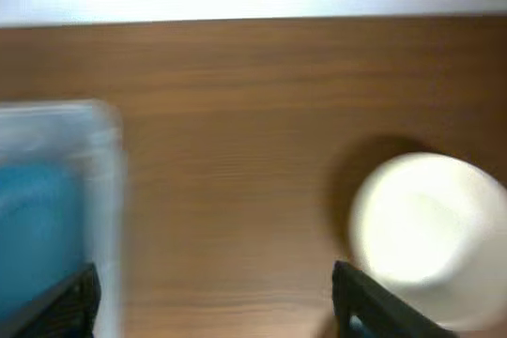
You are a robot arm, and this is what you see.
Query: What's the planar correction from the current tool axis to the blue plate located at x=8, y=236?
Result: 0.256 meters to the left and 0.166 meters down
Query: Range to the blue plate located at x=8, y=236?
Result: About 0.383 meters
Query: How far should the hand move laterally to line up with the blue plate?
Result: 0.256 meters to the left
